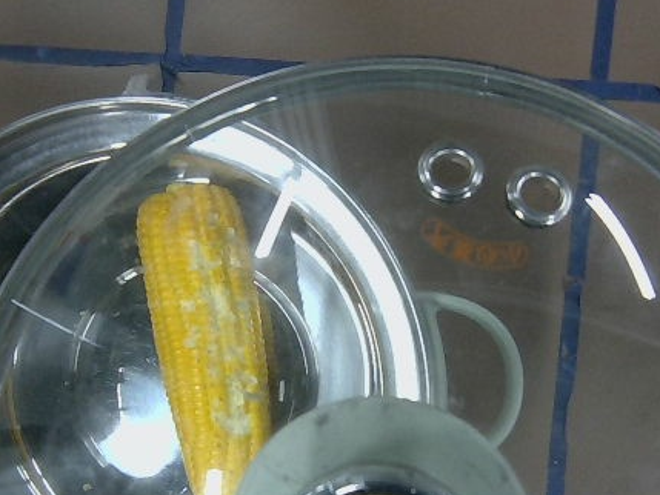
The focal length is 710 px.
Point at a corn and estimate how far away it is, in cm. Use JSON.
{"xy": [193, 245], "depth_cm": 27.8}
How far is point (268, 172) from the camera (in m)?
0.248
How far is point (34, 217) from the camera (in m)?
0.314
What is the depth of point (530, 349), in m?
0.401
